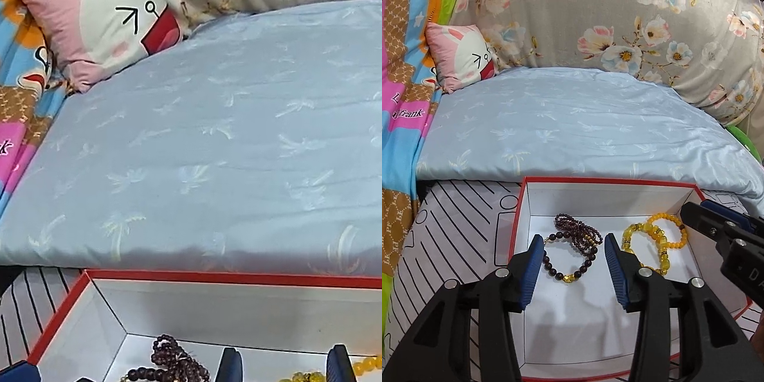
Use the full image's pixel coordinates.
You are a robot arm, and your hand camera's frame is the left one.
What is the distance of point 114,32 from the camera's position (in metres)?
0.808

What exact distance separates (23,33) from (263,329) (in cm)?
79.8

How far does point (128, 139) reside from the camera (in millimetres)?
483

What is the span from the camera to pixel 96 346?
24.8 centimetres

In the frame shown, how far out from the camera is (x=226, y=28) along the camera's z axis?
881mm

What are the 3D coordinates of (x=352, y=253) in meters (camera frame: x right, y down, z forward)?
(0.099, 0.037, 0.231)

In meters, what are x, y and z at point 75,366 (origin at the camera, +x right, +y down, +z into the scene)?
(-0.078, 0.105, 0.228)

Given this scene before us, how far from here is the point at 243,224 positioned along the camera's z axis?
28.2 cm

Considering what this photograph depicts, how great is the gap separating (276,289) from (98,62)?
730 millimetres

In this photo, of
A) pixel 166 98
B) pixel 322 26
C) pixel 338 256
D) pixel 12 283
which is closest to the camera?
pixel 338 256

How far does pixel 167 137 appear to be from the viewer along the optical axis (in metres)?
0.452

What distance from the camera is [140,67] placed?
810mm

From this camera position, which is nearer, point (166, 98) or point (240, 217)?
point (240, 217)

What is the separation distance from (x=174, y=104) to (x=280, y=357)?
396 mm

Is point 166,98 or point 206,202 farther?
point 166,98

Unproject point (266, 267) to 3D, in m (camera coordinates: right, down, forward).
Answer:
(0.048, 0.050, 0.252)

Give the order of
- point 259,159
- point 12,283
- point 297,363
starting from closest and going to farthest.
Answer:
point 297,363, point 259,159, point 12,283

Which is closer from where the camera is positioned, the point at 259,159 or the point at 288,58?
the point at 259,159

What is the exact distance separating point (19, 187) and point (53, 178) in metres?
0.058

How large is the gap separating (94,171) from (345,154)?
264mm

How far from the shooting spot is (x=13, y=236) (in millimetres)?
384

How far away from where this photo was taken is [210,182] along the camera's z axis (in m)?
0.344

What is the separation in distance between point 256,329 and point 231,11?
0.926m
